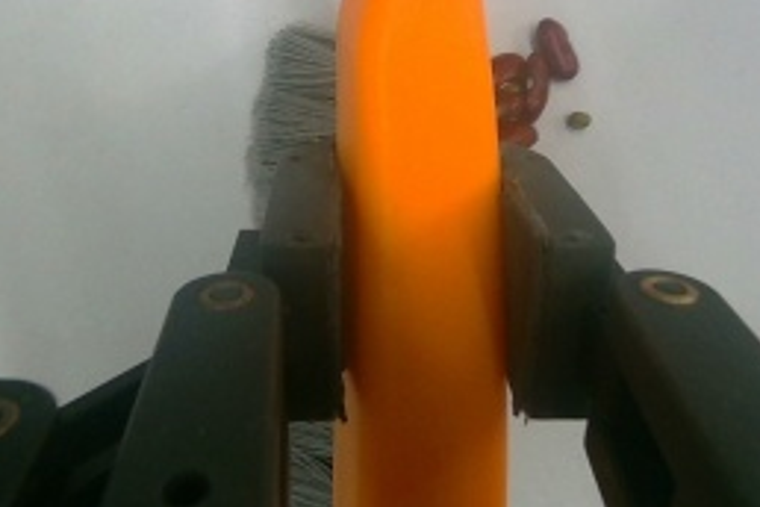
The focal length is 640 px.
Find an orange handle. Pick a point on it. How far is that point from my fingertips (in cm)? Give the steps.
Where the fingertips would meet: at (411, 240), depth ≈ 11.2 cm
Orange handle: at (419, 437), depth ≈ 8.4 cm
Ahead = object depth - fingertip depth = 8.4 - 11.2 = -2.8 cm
Right of the fingertips ≈ -0.1 cm
Down from the fingertips ≈ 2.4 cm
Distance = √(ahead² + right² + down²) = √((-2.8)² + (-0.1)² + 2.4²) = 3.7 cm
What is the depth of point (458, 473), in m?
0.084
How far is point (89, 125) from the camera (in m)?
0.151
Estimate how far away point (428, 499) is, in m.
0.084
